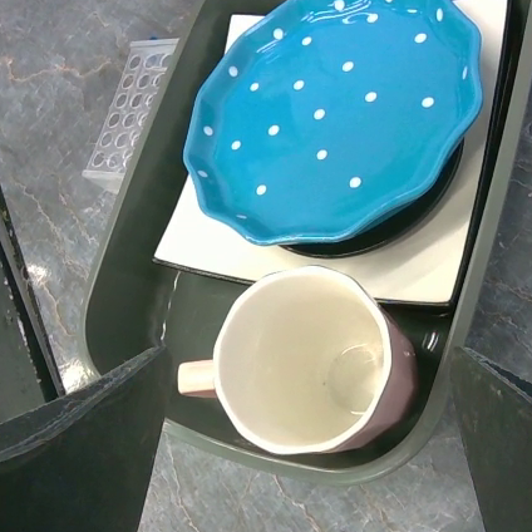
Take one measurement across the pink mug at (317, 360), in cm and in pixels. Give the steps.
Real size ≈ 7.9 cm
Edges: (249, 439), (370, 299)
Size in the image = √((370 − 249)² + (439 − 299)²) = 185 px
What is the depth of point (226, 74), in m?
0.351
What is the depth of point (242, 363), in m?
0.234
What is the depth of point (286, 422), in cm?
23.8
